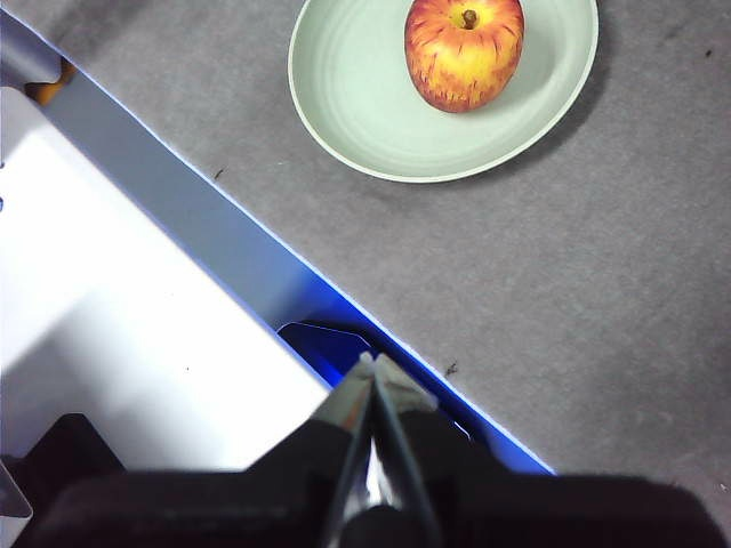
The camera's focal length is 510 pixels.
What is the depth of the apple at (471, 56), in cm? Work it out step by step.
Physical size: about 6.6 cm
Edges: (406, 56), (520, 56)
Apparent size = 520 - 406 = 114 px
Depth = focal length * physical size / apparent size = 510 * 6.6 / 114 = 29.5 cm
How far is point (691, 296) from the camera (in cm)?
28.6
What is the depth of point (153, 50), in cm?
43.0
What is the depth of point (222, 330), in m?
0.350
